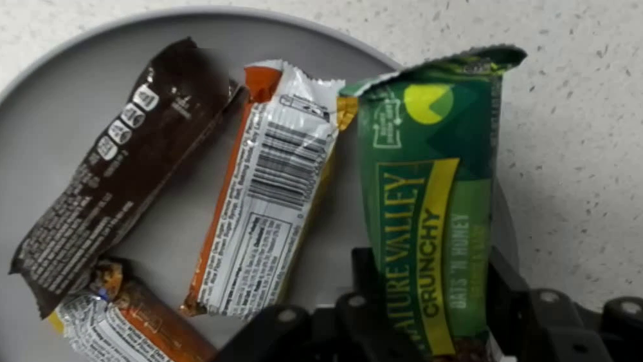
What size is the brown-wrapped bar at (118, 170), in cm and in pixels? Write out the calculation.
True size ≈ 12.4 cm
Edge pixels: (24, 279), (211, 64)
Apparent size = √((211 - 24)² + (279 - 64)²) = 285 px
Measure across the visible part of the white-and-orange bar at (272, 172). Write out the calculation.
True size ≈ 11.0 cm
Edge pixels: (235, 316), (300, 69)
Apparent size = √((300 - 235)² + (316 - 69)²) = 255 px
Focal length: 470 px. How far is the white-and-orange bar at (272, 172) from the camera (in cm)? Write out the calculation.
Distance from the camera = focal length · true size / apparent size = 470 · 11.0 / 255 = 20.3 cm
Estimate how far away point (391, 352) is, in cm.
9.8
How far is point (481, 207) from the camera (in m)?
0.14
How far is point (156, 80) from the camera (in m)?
0.17
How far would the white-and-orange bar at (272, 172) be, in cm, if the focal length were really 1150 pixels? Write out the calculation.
Distance from the camera = focal length · true size / apparent size = 1150 · 11.0 / 255 = 49.6 cm
